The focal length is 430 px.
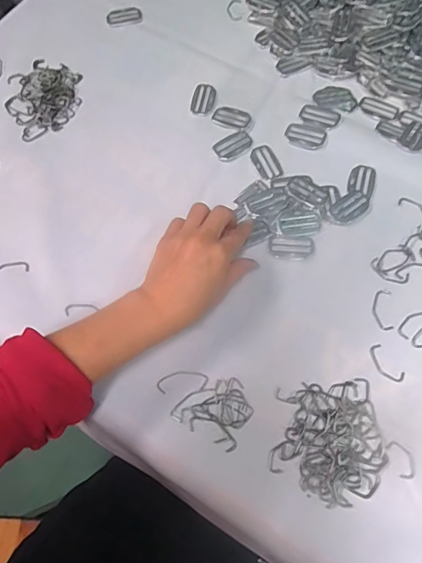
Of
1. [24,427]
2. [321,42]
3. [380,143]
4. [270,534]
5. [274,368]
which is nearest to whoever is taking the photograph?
[24,427]

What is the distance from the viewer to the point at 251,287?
1.384 ft

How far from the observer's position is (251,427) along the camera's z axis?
1.228 feet

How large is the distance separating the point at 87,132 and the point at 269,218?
24.0 cm

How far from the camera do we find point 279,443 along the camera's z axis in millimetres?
369

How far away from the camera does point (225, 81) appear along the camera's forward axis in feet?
1.74

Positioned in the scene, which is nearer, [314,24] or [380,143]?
[380,143]

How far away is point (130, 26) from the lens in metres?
0.57

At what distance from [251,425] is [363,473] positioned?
0.331 ft

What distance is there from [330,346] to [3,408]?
0.28m

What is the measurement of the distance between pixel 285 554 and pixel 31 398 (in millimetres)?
234

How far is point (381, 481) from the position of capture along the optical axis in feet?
1.17

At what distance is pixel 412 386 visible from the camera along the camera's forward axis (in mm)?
385

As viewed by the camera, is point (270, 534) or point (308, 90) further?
point (308, 90)

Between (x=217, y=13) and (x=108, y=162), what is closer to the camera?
(x=108, y=162)

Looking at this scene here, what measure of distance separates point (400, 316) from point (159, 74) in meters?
0.40

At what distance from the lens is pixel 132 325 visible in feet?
1.14

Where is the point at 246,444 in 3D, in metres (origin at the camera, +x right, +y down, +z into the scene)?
(0.031, 0.141, 0.369)

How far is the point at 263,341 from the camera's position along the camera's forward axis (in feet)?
1.32

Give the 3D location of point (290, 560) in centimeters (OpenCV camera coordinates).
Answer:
(6.3, 22.2, 33.7)

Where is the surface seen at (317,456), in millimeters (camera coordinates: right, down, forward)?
(91, 150, 363)

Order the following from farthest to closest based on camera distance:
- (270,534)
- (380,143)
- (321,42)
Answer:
(321,42)
(380,143)
(270,534)

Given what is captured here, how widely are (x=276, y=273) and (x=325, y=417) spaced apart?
143 millimetres
